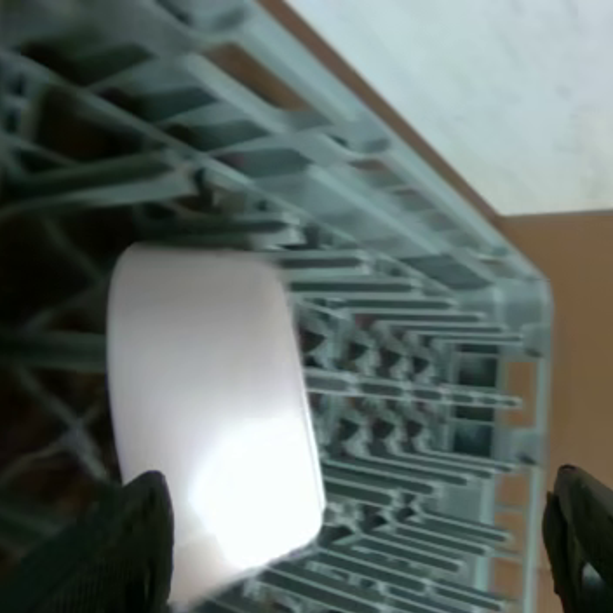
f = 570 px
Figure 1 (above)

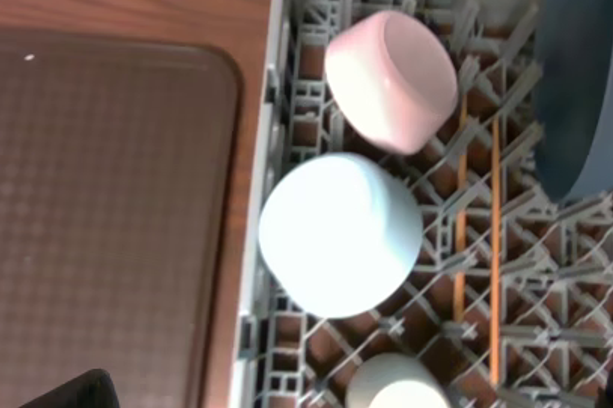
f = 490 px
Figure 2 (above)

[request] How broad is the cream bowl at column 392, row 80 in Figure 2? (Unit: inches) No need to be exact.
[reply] About 4 inches
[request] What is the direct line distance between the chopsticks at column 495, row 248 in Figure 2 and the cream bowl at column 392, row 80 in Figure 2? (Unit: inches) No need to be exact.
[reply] About 7 inches
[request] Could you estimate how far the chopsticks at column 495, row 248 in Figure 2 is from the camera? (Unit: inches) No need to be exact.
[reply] About 17 inches
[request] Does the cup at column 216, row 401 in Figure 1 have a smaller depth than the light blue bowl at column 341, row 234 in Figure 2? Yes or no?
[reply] Yes
